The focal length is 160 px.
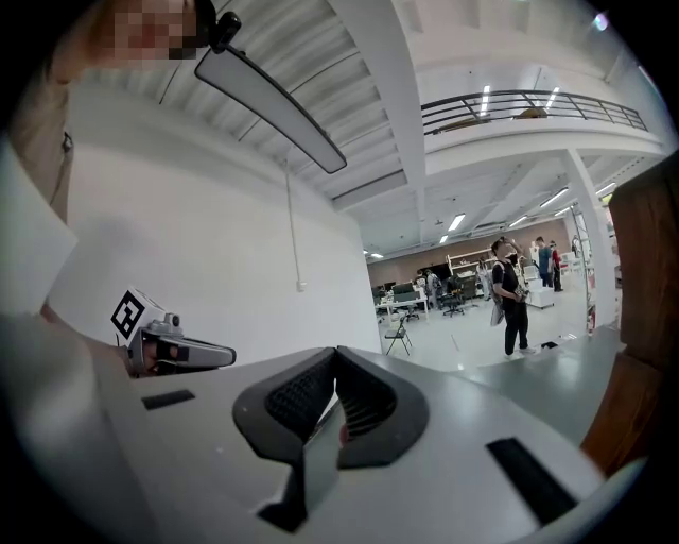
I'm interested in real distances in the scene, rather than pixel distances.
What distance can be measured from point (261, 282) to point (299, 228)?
716 mm

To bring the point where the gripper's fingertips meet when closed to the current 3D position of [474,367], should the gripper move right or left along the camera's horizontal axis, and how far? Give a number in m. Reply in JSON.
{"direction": "right", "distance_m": 2.002}

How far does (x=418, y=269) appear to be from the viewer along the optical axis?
16.749ft

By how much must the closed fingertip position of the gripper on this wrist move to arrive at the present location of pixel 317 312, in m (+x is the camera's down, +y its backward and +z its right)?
(0.380, -1.420, -0.215)

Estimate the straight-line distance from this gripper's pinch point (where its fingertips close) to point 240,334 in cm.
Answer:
100.9

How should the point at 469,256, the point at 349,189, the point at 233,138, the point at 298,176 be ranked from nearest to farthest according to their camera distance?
the point at 233,138, the point at 298,176, the point at 349,189, the point at 469,256

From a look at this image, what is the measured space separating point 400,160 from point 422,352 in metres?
3.284

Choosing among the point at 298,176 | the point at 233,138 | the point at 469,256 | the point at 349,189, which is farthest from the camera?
the point at 469,256

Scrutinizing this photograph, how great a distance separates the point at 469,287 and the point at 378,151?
535.9 centimetres

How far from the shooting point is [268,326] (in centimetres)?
103.2

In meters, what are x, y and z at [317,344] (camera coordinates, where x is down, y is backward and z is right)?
(0.716, -1.417, -0.213)

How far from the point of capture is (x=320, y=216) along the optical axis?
1.978m

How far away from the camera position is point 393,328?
170.60 inches

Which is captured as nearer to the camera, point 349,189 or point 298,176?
point 298,176

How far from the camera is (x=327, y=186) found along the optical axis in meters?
2.041

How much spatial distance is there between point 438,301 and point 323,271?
5557 millimetres

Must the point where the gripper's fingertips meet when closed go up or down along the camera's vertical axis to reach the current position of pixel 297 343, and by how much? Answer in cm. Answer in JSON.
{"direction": "down", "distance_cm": 55.9}

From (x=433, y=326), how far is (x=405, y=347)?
5.373 feet

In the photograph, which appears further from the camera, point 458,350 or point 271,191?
point 458,350

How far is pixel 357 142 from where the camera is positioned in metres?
1.369

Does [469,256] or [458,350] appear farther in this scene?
[469,256]

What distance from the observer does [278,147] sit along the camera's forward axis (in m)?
1.233

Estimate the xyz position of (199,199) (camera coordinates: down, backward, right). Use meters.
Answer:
(-0.420, -0.740, -0.849)

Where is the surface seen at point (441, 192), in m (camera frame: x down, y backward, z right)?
(-1.422, -2.551, 1.903)

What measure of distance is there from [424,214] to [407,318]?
3.724 metres

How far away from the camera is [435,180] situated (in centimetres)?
172.6

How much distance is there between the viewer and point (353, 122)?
1121 millimetres
